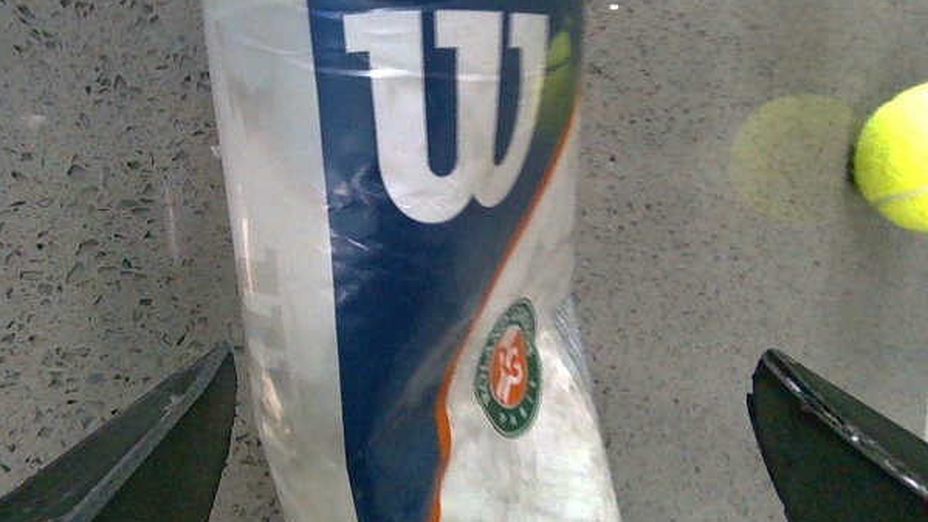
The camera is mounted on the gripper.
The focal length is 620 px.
Which way should I jog the tool to line it up with the can, left or right?
Options: left | right
left

vertical distance from gripper axis to the can (end-effector frame)?
Options: down by 2 centimetres | up by 2 centimetres
up by 2 centimetres

